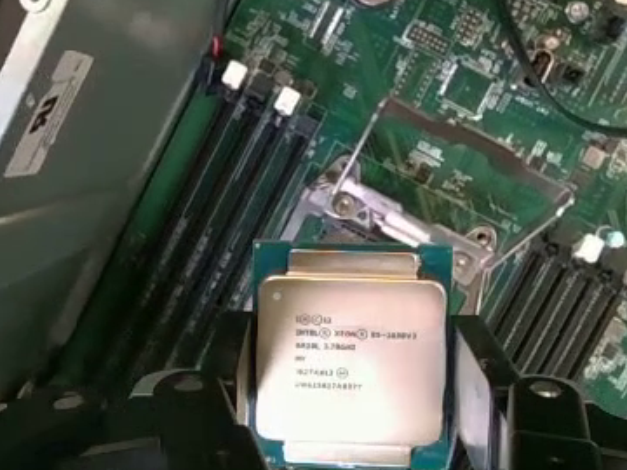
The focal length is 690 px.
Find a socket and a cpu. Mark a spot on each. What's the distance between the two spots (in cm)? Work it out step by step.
Socket: pixel (439, 174), depth ≈ 25.1 cm
Cpu: pixel (350, 350), depth ≈ 13.7 cm
Gap in the image plane ≈ 5.1 cm
Depth gap = 25.1 − 13.7 = 11.4 cm
Straight-line distance = √(gap in the image plane² + depth gap²) = √(5.1² + 11.4²) = 12.5 cm
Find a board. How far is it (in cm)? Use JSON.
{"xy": [490, 56], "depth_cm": 24.9}
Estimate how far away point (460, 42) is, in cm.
24.9
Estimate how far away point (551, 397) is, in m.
0.102
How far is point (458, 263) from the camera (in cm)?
24.3
